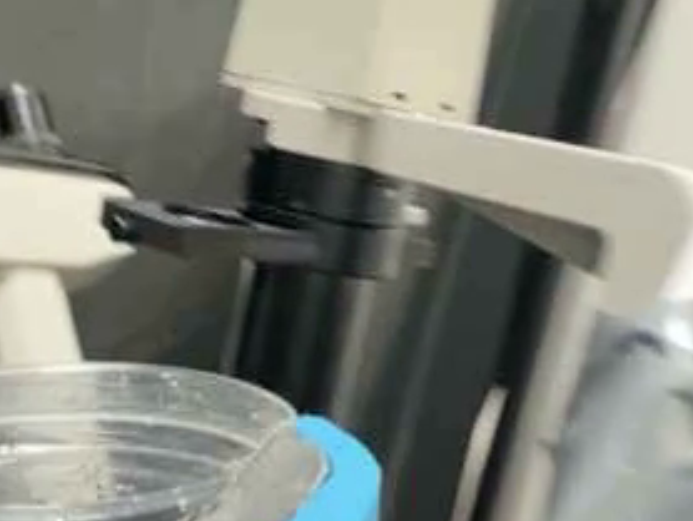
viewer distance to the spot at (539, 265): 108.3 centimeters.
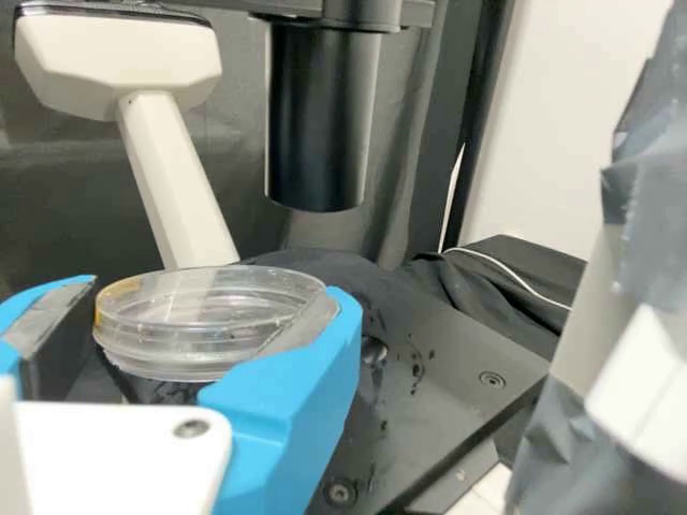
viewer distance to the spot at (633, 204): 9.0 centimeters.
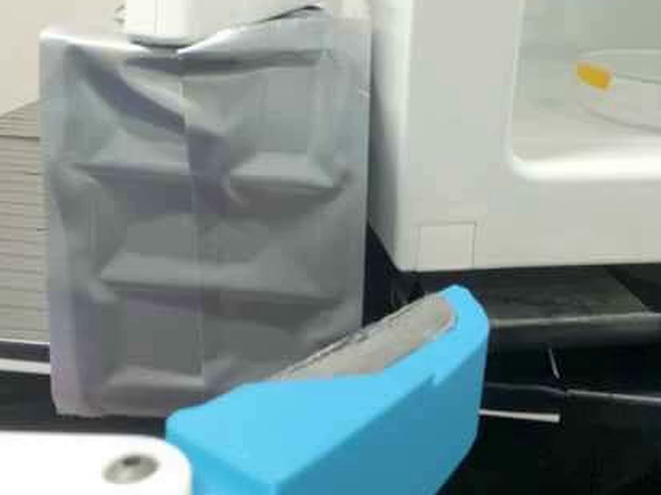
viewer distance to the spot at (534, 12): 45.3 centimeters.
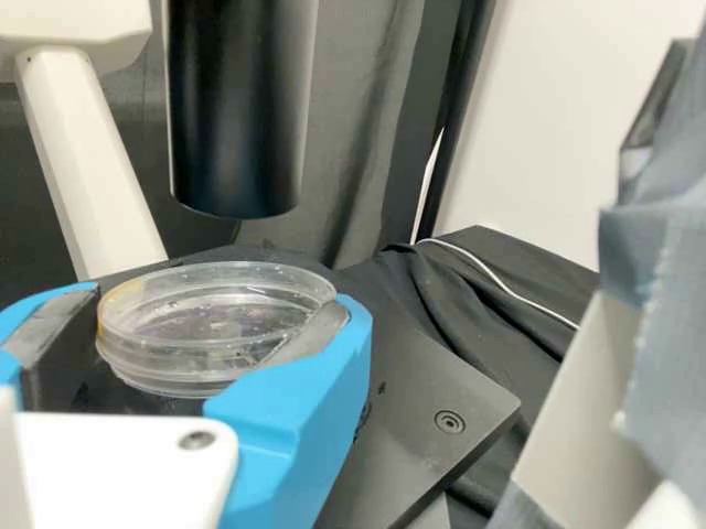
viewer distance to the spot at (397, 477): 17.3 centimeters.
